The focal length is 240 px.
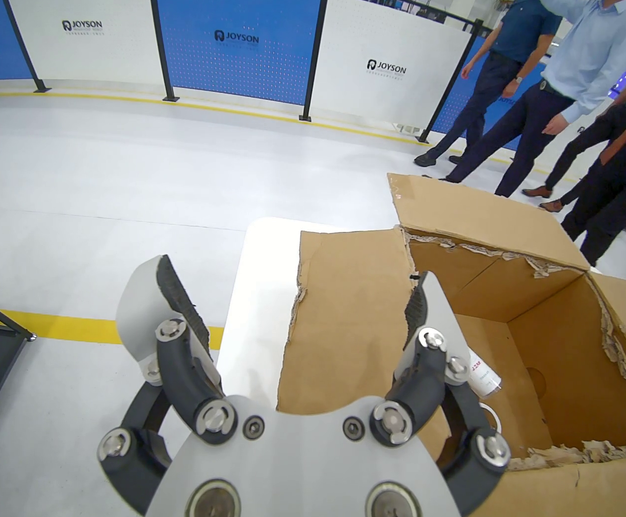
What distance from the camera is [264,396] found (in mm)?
276

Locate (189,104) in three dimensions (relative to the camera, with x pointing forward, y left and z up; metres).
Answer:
(2.272, 1.237, 1.544)

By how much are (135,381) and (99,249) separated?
2.255ft

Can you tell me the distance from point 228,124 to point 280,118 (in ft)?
1.99

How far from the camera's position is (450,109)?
8.565 ft

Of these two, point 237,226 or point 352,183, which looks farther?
point 352,183

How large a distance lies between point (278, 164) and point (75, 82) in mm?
2337

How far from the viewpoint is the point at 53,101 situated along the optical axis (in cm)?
184.9

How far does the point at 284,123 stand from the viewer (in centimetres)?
242.2

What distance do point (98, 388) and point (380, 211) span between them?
1.80 metres

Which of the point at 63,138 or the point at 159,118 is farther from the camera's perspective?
the point at 159,118

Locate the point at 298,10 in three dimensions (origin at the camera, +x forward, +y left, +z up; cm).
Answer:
(192.9, 12.1, 213.2)

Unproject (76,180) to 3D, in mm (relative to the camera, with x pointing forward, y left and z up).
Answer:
(1304, 1443, 482)

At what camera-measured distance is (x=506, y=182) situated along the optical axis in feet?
6.19

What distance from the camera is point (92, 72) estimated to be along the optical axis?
2.02 m

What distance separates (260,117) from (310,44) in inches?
30.89

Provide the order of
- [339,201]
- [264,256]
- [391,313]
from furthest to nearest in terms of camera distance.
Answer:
[339,201] → [264,256] → [391,313]

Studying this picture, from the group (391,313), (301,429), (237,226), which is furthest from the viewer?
(237,226)

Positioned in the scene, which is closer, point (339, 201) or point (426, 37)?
point (339, 201)

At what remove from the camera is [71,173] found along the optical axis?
133.2cm

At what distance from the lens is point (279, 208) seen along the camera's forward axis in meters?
1.52

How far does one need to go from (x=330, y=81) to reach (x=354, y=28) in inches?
17.82

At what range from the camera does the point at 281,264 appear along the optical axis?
0.41m
